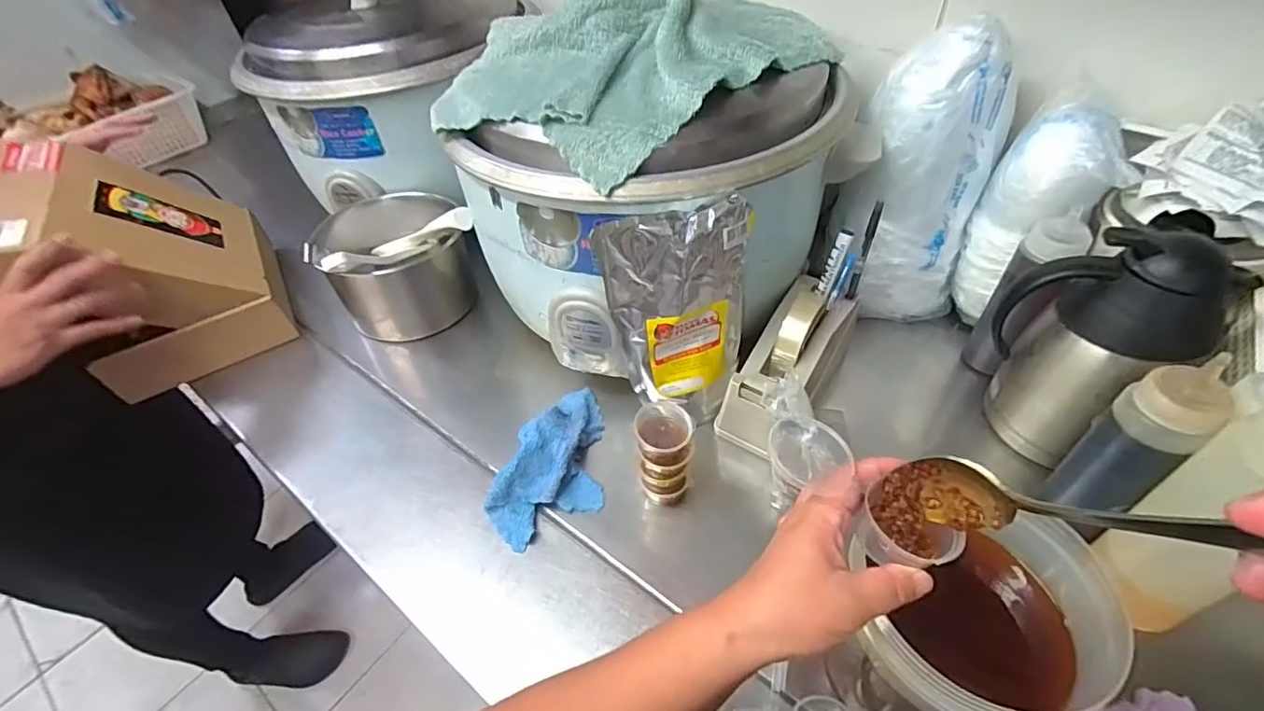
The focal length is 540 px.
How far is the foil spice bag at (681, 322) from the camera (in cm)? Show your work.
Edge pixels: (703, 204), (703, 424)
Actual size ≈ 21.3 cm
Size in pixels = 424 − 204 = 220 px
Depth = focal length × actual size / size in pixels = 540 × 21.3 / 220 = 52.3 cm
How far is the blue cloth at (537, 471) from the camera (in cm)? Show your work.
Edge pixels: (485, 500), (602, 436)
Actual size ≈ 13.5 cm
Size in pixels = √((602 − 485)² + (500 − 436)²) = 133 px
Depth = focal length × actual size / size in pixels = 540 × 13.5 / 133 = 54.8 cm
